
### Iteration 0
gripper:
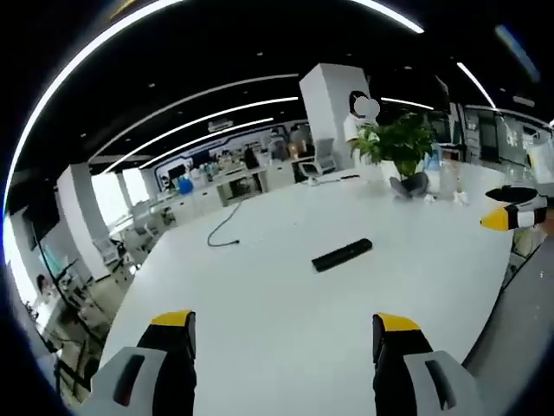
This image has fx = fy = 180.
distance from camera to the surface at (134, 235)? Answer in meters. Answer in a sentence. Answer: Measured from the camera, the surface at (134, 235) is 2.15 m away.

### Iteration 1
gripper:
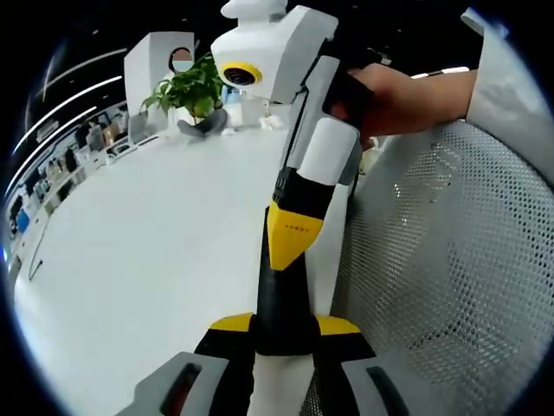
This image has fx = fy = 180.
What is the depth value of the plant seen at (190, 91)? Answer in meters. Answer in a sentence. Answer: From the lens, the plant seen at (190, 91) is about 0.43 m away.
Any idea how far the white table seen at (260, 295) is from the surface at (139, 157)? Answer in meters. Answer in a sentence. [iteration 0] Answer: Between the white table seen at (260, 295) and the surface at (139, 157), the distance is 6.27 m.
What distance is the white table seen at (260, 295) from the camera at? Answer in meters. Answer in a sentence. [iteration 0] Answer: Relative to the camera, the white table seen at (260, 295) sits at a depth of 0.36 m.
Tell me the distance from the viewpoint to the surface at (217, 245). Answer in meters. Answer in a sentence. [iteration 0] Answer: In camera coordinates, the surface at (217, 245) has a depth of 0.63 m.
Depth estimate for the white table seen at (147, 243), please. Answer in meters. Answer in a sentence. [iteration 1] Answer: The white table seen at (147, 243) sits 0.18 m from the camera.
